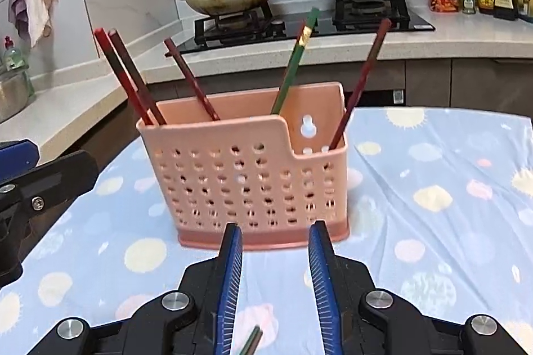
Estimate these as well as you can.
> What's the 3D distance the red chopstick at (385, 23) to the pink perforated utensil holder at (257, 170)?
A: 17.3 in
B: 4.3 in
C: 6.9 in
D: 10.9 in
C: 6.9 in
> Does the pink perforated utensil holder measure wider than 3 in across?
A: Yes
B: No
A: Yes
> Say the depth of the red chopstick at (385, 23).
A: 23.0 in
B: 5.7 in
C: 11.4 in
C: 11.4 in
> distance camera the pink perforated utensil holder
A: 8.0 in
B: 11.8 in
B: 11.8 in
